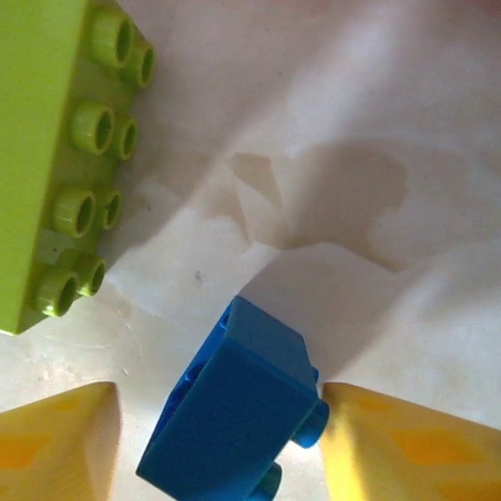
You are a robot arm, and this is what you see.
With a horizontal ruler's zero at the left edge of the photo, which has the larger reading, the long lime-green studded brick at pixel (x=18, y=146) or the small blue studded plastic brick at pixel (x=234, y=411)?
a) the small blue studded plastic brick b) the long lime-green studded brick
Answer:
a
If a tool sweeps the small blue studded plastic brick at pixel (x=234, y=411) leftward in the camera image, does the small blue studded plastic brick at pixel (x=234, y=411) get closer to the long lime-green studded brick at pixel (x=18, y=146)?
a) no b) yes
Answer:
b
